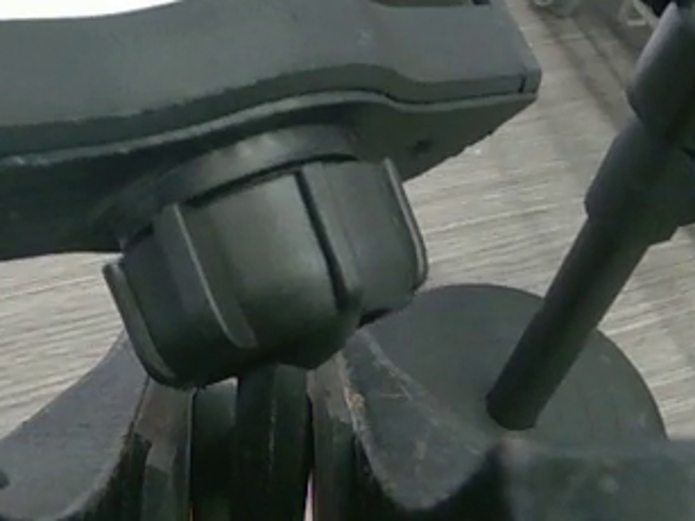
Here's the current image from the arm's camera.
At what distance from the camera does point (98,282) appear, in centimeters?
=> 31.8
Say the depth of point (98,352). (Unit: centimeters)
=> 30.1
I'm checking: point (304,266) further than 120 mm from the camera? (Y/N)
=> N
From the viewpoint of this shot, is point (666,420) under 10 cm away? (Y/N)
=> N
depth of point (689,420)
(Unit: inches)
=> 12.7
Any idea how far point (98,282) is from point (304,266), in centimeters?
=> 25.5
